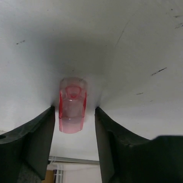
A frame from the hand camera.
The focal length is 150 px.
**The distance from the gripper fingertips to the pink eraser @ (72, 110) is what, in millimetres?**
Around 31 millimetres.

